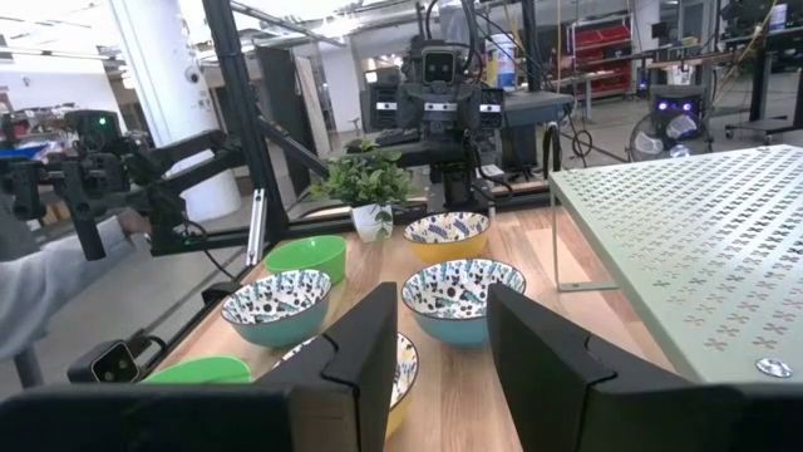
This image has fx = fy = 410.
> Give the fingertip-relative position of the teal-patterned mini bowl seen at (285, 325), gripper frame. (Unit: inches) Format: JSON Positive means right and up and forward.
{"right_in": -5.0, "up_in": -6.8, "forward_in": 9.8}
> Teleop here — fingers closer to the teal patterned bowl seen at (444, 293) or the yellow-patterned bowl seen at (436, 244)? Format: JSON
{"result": "teal patterned bowl"}
